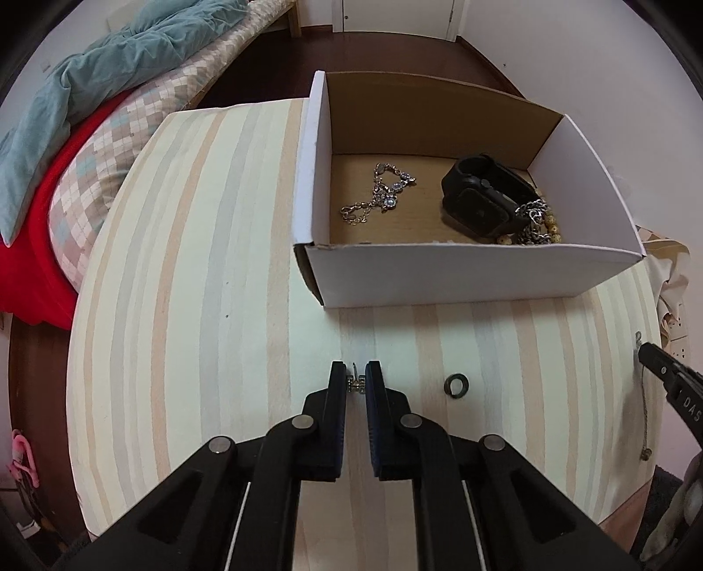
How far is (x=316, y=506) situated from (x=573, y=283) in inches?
7.46

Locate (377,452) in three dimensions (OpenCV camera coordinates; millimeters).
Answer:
(7, 46, 71)

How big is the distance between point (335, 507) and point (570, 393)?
161 millimetres

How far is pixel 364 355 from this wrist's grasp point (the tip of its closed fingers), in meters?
0.010

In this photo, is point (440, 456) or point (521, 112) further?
point (521, 112)

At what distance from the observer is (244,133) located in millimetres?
195

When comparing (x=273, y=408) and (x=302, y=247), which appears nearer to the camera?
(x=302, y=247)

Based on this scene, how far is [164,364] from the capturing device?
13.3 centimetres

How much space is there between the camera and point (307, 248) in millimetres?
78

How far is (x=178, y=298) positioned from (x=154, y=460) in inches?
4.32

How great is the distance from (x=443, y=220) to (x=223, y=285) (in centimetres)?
14.4

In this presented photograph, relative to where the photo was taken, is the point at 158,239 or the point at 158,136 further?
the point at 158,136

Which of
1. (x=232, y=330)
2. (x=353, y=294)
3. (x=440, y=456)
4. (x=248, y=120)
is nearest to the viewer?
(x=440, y=456)

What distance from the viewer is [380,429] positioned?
79mm

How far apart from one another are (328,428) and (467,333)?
9.7 cm

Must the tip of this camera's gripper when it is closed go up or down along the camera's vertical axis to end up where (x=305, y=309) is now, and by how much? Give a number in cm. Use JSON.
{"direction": "up", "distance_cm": 2.8}

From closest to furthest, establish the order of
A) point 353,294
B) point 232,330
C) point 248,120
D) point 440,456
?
point 440,456
point 353,294
point 232,330
point 248,120

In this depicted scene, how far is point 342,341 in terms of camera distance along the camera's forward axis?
140 millimetres

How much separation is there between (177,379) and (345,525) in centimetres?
12.7

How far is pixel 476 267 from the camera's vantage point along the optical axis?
3.72 inches

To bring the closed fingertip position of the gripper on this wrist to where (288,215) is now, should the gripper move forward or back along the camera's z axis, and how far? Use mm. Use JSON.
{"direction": "forward", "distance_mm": 34}

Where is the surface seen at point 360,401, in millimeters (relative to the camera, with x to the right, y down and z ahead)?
(4, 53, 130)

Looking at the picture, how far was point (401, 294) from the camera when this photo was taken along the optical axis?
124 millimetres

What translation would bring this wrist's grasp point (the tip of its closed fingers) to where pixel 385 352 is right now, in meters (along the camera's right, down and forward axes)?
(0.017, -0.007, 0.007)

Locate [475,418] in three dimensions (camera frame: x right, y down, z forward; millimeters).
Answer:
(67, 66, 126)

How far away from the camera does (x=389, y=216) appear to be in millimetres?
163

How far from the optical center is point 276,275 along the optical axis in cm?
15.1
